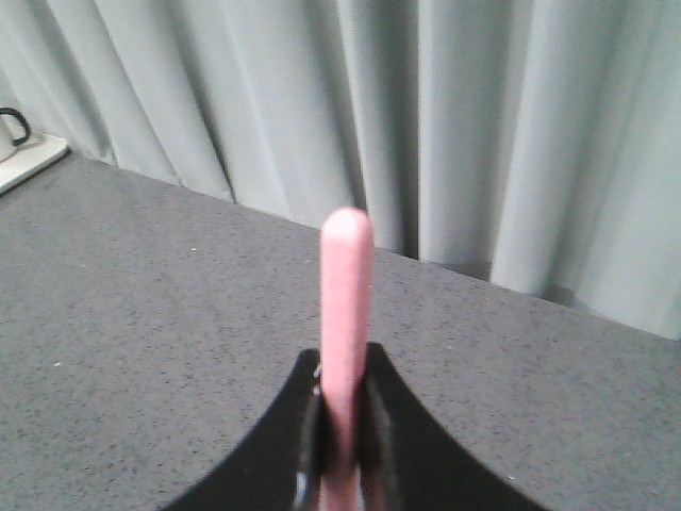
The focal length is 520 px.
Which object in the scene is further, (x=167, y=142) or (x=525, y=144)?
(x=167, y=142)

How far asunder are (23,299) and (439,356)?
484mm

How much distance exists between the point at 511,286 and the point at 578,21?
279 mm

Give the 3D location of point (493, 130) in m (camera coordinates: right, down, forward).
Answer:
(0.151, -0.109, 0.511)

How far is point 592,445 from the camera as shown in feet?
1.416

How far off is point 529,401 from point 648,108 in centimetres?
26.2

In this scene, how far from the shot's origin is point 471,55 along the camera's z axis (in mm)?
458

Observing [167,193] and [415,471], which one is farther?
[167,193]

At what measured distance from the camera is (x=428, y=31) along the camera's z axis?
443 mm

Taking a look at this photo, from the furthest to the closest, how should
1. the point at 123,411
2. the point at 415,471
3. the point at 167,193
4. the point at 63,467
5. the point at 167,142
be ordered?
the point at 167,193, the point at 167,142, the point at 123,411, the point at 63,467, the point at 415,471

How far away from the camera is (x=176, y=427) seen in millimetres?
477

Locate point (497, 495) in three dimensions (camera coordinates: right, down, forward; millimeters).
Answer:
(19, 29, 61)

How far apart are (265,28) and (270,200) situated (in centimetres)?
24.3

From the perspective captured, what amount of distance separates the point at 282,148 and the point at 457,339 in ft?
0.938

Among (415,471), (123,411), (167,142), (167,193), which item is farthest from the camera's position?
(167,193)

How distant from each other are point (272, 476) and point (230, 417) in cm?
44.1

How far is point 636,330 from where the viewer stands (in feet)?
1.680

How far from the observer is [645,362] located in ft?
1.590

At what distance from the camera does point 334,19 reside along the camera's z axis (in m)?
0.497

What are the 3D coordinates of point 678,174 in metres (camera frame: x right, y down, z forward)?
(0.270, -0.055, 0.418)

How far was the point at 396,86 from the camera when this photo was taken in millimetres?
517

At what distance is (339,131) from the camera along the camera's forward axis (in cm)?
57.9
